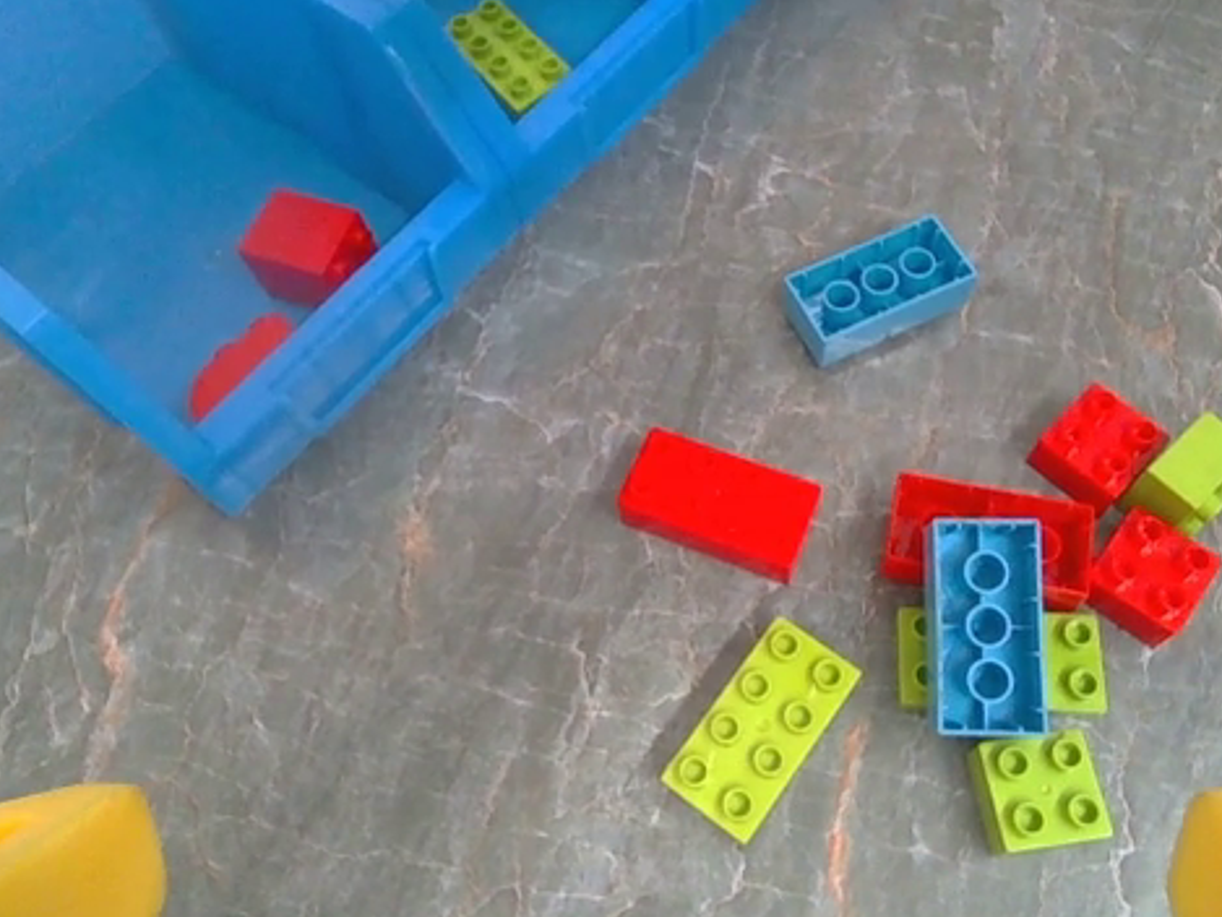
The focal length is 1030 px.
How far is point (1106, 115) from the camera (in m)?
0.43
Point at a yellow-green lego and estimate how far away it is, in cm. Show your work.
Position in the image: (751, 741)
Edges: (702, 811), (822, 645)
Size in the image = √((822 - 702)² + (811 - 645)²) = 205 px
Actual size ≈ 6.3 cm
Distance = focal length · actual size / size in the image = 1030 · 6.3 / 205 = 31.7 cm
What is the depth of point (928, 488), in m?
0.34
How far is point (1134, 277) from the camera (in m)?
0.39
